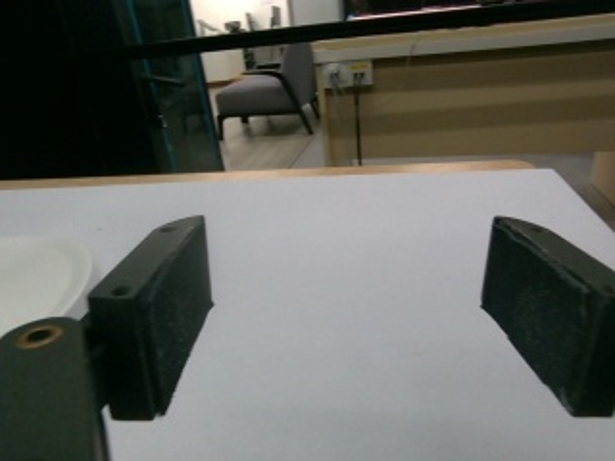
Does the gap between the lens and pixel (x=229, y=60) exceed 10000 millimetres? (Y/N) N.
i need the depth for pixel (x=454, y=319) Pixel (x=454, y=319) sits about 198 millimetres away.
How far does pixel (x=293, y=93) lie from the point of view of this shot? I'd say 3161 millimetres.
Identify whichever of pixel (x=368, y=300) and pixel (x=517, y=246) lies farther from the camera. That's pixel (x=368, y=300).
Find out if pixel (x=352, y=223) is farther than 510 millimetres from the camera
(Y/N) N.
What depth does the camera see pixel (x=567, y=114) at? I'd say 1338 millimetres.
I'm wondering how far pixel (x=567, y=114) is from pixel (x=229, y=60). Somewhere around 4352 millimetres.
